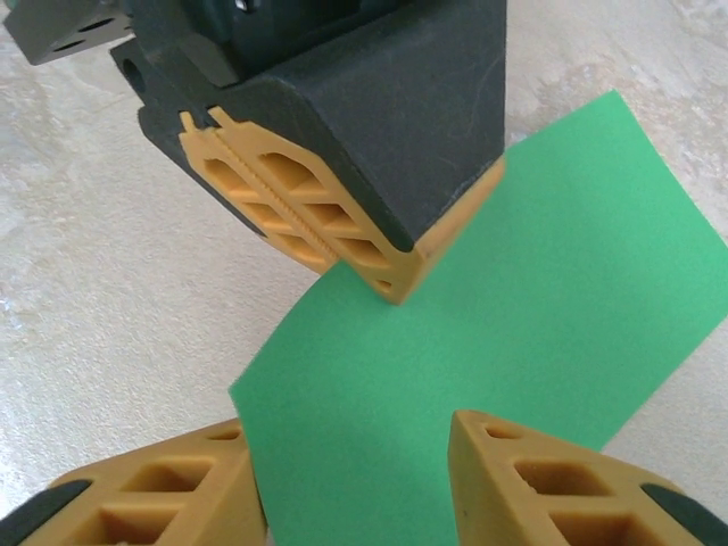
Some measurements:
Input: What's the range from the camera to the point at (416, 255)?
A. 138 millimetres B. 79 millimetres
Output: B
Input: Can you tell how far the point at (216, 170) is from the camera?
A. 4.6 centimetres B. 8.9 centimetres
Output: B
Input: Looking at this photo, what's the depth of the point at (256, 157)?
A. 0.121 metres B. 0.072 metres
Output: B
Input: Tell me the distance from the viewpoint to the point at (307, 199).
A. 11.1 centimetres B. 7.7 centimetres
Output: B
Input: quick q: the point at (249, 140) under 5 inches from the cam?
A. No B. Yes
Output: B
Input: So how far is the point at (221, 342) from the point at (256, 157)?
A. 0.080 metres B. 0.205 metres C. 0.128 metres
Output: A
